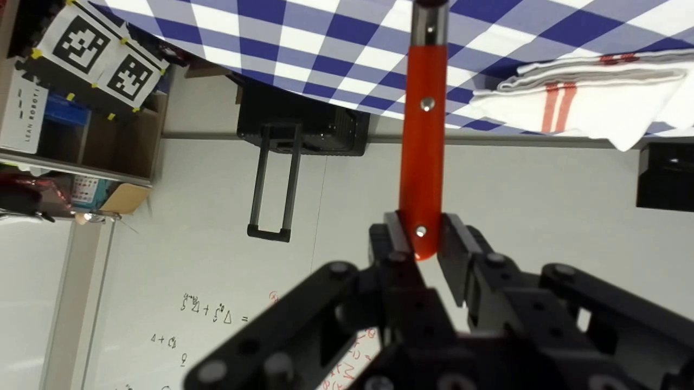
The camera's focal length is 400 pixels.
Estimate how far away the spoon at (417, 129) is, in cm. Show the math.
Actual span ≈ 1.6 cm
Endpoints: (402, 129), (444, 131)
Span in pixels = sqrt((444 - 402)^2 + (131 - 129)^2) = 42 px
Depth = focal length * actual span / span in pixels = 400 * 1.6 / 42 = 15.2 cm
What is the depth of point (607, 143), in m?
1.13
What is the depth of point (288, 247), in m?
1.57
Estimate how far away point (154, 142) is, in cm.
194.2
